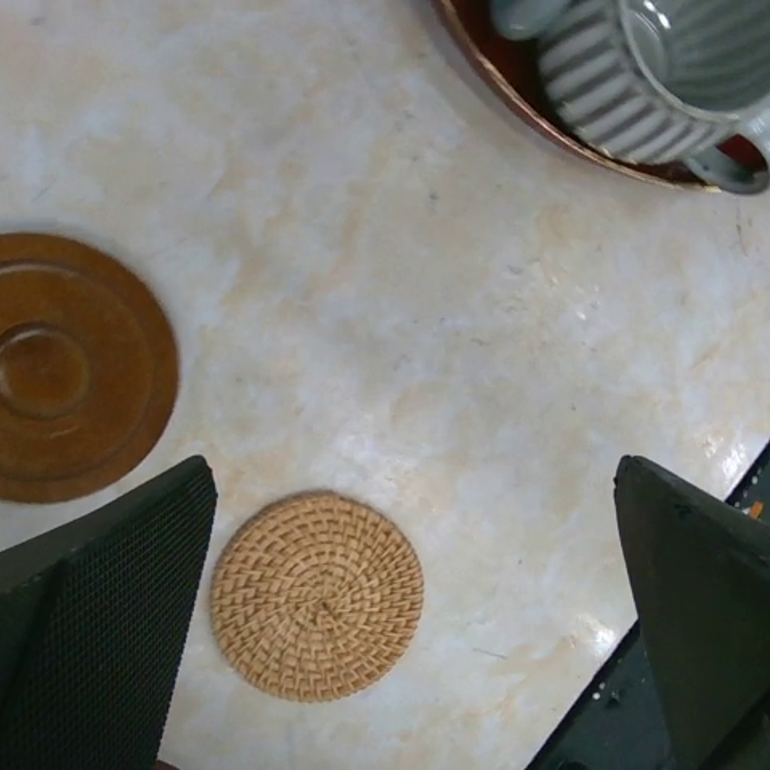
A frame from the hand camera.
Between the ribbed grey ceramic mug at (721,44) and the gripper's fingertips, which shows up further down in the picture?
The gripper's fingertips
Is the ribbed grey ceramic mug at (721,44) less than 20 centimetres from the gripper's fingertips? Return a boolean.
False
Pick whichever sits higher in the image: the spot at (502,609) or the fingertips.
The fingertips
